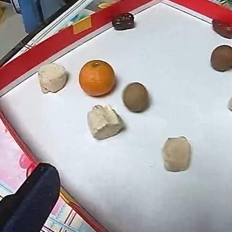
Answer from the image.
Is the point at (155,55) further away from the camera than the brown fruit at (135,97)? Yep.
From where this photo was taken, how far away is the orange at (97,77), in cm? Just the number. 22.7
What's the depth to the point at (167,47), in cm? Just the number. 28.3
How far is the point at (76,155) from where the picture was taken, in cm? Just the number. 21.2
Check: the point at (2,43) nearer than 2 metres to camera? Yep.
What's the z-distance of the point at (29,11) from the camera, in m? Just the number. 1.524
